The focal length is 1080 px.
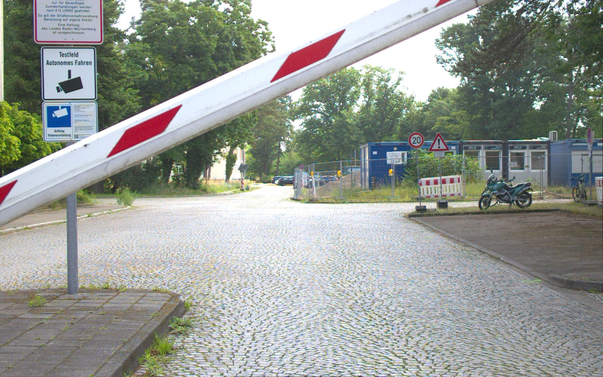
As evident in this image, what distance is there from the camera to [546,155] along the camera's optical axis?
198 feet

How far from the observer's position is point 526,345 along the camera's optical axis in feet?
33.6

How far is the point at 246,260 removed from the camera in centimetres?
1885

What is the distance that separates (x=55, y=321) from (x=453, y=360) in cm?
362

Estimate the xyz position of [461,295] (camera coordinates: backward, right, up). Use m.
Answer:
(-14.42, 2.17, -1.47)

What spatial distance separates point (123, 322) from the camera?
975cm

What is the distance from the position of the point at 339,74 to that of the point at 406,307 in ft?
32.5

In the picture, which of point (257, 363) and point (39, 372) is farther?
point (257, 363)

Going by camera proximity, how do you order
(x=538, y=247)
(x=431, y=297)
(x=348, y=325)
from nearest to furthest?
(x=348, y=325), (x=431, y=297), (x=538, y=247)

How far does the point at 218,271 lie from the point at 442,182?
34.5 metres

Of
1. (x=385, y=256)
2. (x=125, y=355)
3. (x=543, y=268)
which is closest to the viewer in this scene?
(x=125, y=355)

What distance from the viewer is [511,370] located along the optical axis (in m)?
8.85

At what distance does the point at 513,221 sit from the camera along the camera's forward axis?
108 feet

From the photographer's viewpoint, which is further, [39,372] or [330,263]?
[330,263]

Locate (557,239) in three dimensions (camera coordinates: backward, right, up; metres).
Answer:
(-24.99, 5.99, -1.25)

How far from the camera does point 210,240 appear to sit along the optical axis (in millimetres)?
23957

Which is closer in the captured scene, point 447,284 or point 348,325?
point 348,325

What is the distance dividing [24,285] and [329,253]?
766cm

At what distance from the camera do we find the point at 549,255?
20.7 m

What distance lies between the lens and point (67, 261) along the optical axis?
18797 millimetres

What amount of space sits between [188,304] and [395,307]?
271 cm

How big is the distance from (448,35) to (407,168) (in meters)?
55.0

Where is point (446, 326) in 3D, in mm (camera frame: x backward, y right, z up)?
(-11284, 1540, -1482)
